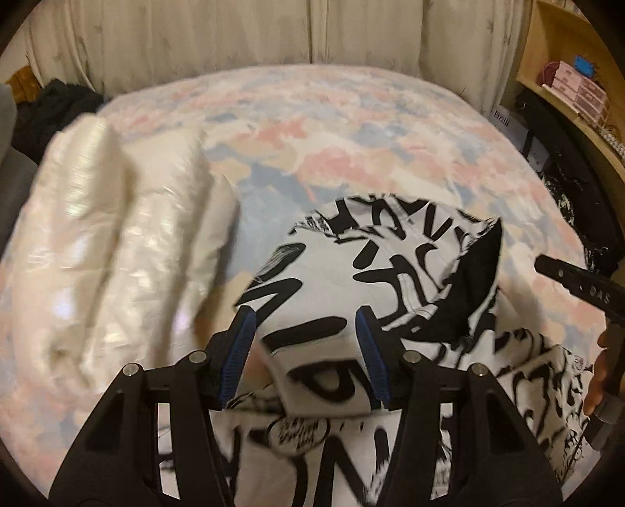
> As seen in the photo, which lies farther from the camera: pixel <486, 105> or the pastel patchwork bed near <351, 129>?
Of the two, pixel <486, 105> and the pastel patchwork bed near <351, 129>, the farther is pixel <486, 105>.
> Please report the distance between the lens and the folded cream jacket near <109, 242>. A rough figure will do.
The z-distance from the camera to the folded cream jacket near <109, 242> is 0.15 m.
